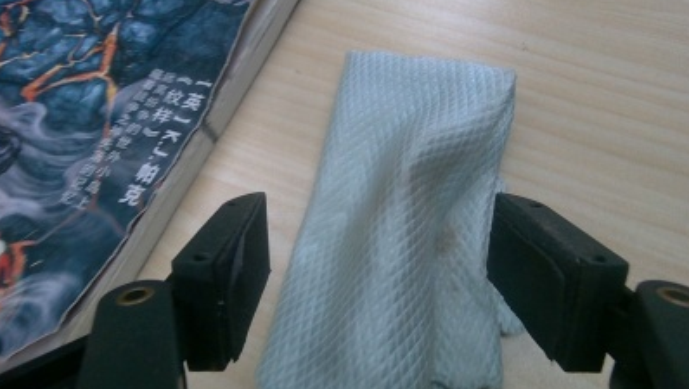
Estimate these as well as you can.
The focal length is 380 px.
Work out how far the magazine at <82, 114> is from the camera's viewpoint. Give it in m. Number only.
0.147
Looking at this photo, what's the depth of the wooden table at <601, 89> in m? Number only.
0.158
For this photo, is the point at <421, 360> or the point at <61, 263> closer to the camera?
point at <421, 360>
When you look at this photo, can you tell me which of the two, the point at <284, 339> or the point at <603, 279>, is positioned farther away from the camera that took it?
point at <284, 339>
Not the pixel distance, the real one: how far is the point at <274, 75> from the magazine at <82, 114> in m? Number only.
0.078
